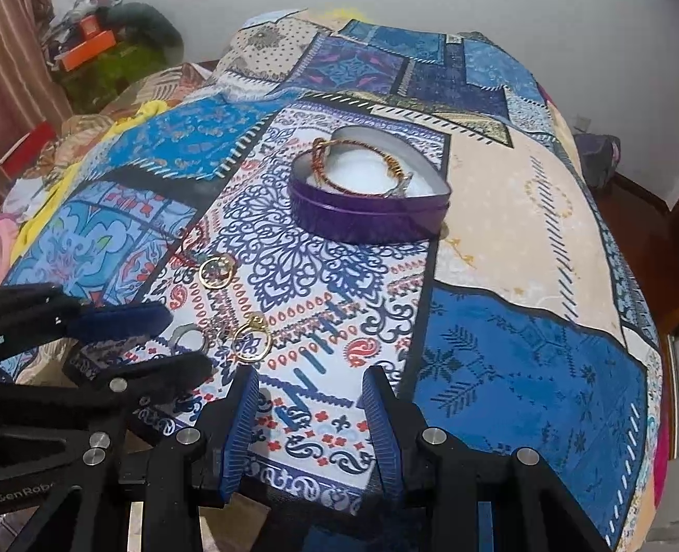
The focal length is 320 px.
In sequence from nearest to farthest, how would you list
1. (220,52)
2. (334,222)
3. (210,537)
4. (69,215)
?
1. (210,537)
2. (334,222)
3. (69,215)
4. (220,52)

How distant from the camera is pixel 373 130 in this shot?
229mm

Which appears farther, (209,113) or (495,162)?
(209,113)

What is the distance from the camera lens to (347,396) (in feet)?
0.404

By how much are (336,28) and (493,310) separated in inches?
29.56

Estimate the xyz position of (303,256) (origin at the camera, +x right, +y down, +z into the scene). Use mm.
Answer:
(-20, -11, 181)

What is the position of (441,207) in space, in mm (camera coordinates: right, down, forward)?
(63, -42, 187)

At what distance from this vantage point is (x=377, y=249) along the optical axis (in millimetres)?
191

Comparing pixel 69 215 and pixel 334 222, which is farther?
pixel 69 215

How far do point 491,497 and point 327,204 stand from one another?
0.515 ft

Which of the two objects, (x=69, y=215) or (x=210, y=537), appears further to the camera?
(x=69, y=215)

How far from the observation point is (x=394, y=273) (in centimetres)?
17.5

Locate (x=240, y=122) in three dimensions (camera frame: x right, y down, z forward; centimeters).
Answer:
(-10.7, -17.5, 32.0)

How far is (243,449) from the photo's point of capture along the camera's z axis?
0.268ft

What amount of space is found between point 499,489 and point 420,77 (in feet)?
2.147

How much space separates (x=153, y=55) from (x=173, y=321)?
6.014ft

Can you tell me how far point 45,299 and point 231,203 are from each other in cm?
14.0

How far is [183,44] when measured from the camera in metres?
1.260

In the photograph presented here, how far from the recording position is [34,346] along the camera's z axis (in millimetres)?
98

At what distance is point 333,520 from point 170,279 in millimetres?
165

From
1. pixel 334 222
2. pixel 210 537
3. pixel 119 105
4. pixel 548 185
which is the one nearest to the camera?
pixel 210 537

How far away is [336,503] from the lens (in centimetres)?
8.5

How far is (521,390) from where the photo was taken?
123 mm
